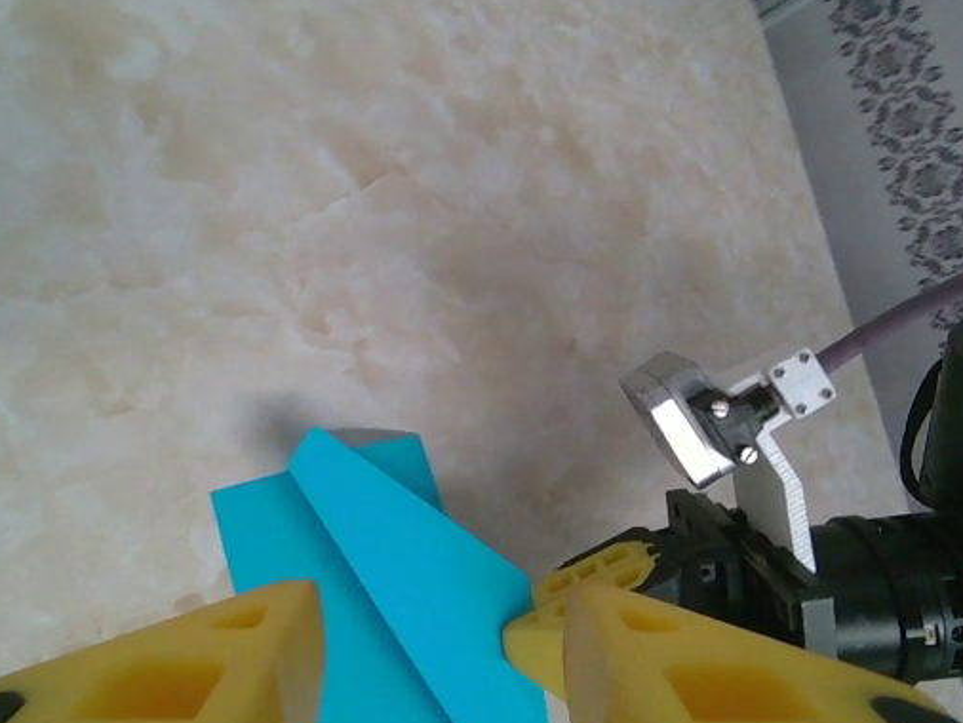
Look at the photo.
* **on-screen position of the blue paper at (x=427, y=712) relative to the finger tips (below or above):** Below.
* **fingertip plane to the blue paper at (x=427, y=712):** 12 centimetres.
